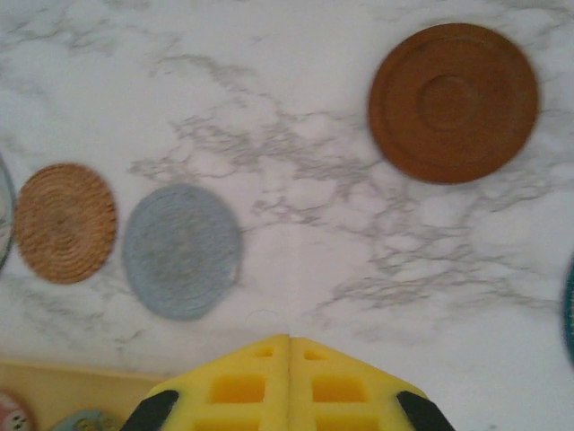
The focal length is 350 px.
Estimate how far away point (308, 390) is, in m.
0.065
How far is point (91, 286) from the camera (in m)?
0.307
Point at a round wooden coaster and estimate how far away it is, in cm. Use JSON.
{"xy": [453, 101], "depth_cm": 23.9}
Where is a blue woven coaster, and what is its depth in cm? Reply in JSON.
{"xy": [182, 241], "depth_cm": 28.3}
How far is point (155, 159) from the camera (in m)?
0.296
